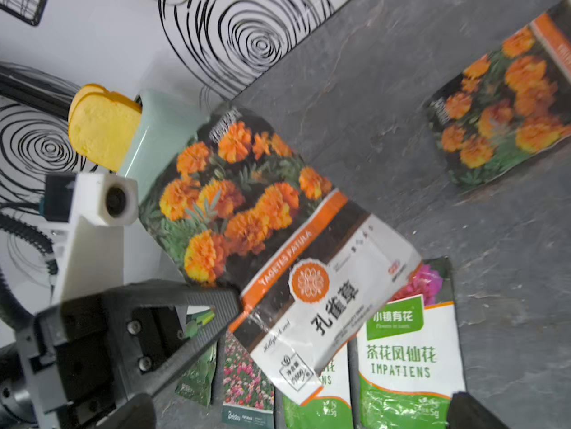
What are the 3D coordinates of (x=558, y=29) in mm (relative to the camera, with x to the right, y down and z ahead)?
(228, -143, 248)

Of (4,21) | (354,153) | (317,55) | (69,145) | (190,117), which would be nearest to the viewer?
(354,153)

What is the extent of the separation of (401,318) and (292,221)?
0.167 metres

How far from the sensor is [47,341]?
0.164m

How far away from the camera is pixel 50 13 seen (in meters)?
0.577

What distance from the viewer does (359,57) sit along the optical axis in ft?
1.369

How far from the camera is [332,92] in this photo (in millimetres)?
441

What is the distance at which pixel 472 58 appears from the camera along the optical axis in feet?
0.984

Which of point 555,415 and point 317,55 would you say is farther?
point 317,55

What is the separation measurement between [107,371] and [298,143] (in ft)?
1.194

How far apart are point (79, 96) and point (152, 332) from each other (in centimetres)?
46.9

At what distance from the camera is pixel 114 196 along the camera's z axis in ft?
0.695

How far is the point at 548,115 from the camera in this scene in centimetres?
23.9

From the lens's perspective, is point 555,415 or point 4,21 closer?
point 555,415

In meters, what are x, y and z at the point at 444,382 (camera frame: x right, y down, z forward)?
(0.137, 0.135, 0.245)

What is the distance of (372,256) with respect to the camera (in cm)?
17.8

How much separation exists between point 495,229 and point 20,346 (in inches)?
13.07

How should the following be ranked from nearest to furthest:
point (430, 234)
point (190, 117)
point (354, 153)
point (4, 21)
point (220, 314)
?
1. point (220, 314)
2. point (430, 234)
3. point (354, 153)
4. point (190, 117)
5. point (4, 21)

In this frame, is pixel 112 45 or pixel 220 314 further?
pixel 112 45

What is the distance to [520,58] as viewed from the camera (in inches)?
10.45

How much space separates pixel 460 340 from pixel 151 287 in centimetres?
24.6

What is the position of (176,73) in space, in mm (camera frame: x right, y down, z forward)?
(-230, -277, 681)

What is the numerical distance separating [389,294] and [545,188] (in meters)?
0.168
